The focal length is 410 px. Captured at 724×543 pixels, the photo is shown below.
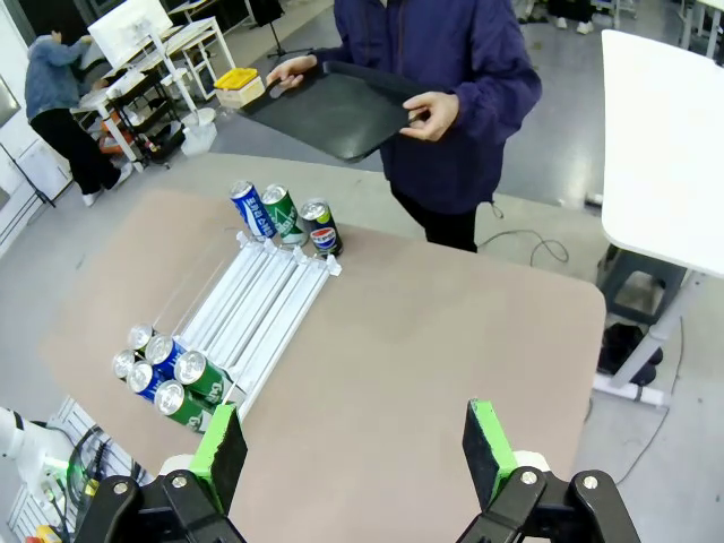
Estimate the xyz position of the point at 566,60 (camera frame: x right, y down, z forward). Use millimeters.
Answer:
(1606, -1751, 2644)

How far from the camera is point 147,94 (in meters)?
2.965

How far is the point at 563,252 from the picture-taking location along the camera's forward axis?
1.695 m

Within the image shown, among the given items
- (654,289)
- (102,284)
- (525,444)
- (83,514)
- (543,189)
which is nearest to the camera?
(525,444)

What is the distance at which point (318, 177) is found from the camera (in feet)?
7.623

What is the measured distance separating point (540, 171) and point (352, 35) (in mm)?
1598

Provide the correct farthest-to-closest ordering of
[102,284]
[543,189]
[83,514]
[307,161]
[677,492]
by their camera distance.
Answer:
[307,161]
[543,189]
[677,492]
[102,284]
[83,514]

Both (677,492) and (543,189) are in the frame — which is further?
(543,189)

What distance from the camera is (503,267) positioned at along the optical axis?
0.678 metres

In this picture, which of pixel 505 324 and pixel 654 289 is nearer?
pixel 505 324

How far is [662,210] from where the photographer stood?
67.6cm

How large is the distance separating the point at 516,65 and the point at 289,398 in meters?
0.708

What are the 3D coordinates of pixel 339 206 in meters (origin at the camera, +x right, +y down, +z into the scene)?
(-0.121, -0.398, 2.141)

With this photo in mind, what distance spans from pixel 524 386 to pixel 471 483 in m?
0.161

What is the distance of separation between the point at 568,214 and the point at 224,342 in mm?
1713

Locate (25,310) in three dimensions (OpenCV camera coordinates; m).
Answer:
(-2.481, 0.209, 2.290)

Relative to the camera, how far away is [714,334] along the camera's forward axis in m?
1.287

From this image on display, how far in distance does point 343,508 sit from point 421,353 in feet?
0.856

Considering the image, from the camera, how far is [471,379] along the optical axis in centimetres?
58.2

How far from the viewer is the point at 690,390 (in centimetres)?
120.4

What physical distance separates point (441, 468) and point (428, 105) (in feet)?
1.834

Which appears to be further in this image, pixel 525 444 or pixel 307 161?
pixel 307 161

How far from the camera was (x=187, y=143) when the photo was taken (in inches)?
105.67
